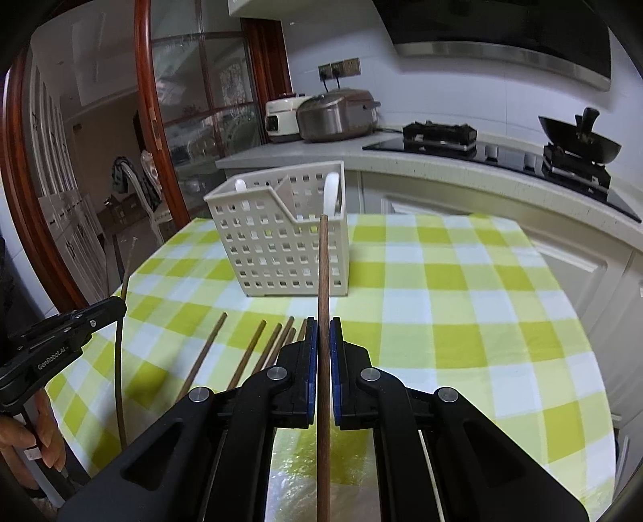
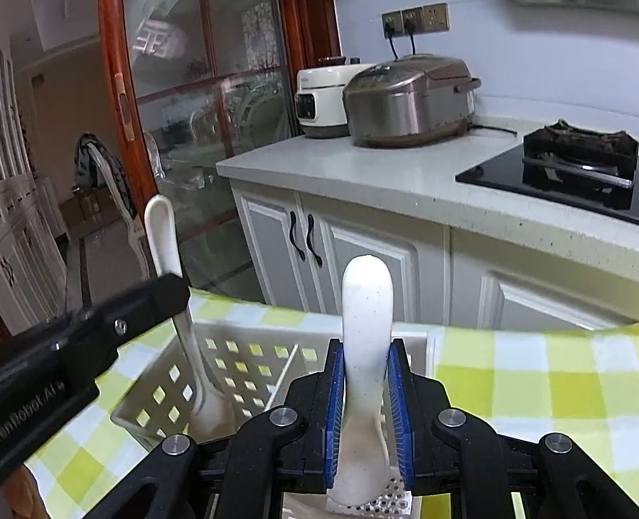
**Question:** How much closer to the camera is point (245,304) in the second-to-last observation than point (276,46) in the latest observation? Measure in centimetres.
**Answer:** 88.8 centimeters.

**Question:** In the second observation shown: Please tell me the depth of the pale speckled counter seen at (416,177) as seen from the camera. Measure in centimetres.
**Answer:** About 54.9 centimeters.

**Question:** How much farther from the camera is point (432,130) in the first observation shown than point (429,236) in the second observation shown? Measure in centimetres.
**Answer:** 9.0 centimeters.

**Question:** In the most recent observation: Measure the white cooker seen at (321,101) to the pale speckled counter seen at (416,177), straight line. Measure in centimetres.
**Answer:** About 53.4 centimeters.

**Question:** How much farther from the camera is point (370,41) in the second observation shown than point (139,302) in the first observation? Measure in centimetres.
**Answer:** 72.4 centimeters.

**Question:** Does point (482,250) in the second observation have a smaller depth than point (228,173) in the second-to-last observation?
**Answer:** Yep.

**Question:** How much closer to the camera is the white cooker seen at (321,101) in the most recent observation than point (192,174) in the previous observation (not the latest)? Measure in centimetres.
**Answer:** 17.4 centimeters.

